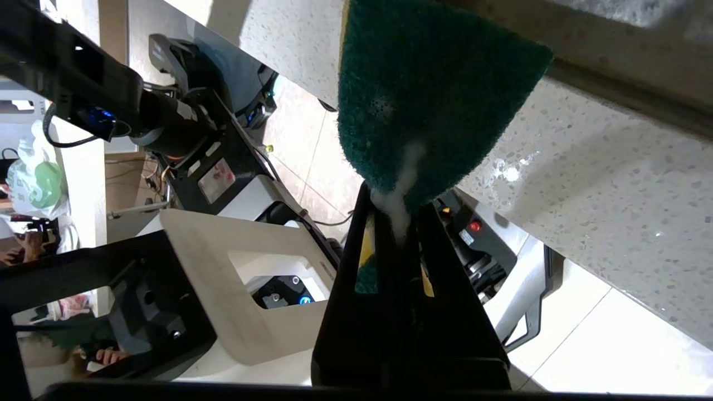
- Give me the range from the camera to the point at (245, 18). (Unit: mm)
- around 458 mm
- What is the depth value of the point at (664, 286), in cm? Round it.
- around 22 cm
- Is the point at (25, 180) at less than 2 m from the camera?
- yes
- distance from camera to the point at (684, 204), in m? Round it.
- around 0.21 m
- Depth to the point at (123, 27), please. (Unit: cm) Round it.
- around 267 cm
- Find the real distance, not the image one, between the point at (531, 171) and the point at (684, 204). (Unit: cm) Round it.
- around 9 cm
